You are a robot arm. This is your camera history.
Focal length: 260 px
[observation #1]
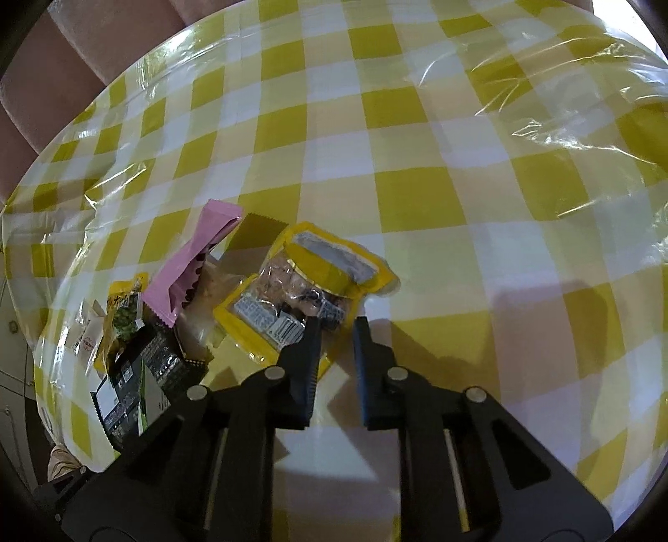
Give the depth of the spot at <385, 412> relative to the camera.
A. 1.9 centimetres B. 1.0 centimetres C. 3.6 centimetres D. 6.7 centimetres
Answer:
D.
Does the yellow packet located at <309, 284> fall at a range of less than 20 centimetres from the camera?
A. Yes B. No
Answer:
A.
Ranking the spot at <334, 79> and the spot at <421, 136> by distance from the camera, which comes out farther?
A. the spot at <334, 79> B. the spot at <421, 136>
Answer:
A.
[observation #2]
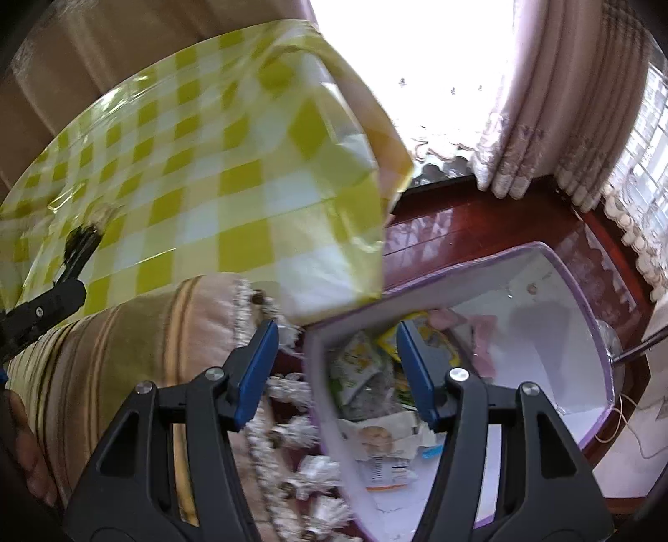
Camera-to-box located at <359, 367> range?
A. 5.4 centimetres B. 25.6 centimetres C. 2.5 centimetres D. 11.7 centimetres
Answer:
B.
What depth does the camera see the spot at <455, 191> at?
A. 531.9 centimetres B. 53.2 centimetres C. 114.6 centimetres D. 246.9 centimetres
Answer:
C.
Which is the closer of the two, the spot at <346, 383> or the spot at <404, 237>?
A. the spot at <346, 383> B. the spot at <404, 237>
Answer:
A.
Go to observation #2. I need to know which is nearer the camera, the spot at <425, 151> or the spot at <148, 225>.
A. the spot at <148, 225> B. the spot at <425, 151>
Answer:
A.
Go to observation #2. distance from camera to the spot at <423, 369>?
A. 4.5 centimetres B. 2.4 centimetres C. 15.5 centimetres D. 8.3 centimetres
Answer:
D.
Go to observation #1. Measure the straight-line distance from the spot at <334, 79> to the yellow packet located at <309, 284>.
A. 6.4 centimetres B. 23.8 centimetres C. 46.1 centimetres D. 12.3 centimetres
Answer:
B.
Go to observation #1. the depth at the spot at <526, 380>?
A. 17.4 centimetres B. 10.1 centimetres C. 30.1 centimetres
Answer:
B.
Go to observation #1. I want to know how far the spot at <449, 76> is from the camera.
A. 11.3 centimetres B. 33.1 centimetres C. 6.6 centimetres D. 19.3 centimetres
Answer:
D.
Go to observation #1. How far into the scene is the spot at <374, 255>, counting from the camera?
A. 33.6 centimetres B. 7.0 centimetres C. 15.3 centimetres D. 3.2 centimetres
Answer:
C.
